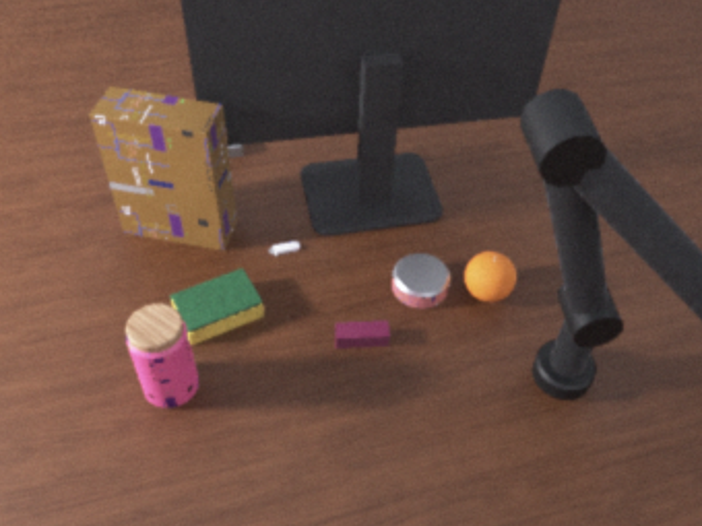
Query: depth from camera for the can near (420, 281)
Options: 2.09 meters | 1.10 meters
Result: 1.10 meters
Query: What is the distance between the camera and the block near (362, 335)?
Options: 1.05 meters | 2.48 meters | 1.61 meters
Result: 1.05 meters
Query: Tell me if point (610, 176) is farther away than point (570, 362).
Options: No | Yes
Result: No
Query: Compare the depth of point (182, 337) and point (226, 275). Which is farther?
Options: point (182, 337) | point (226, 275)
Result: point (226, 275)
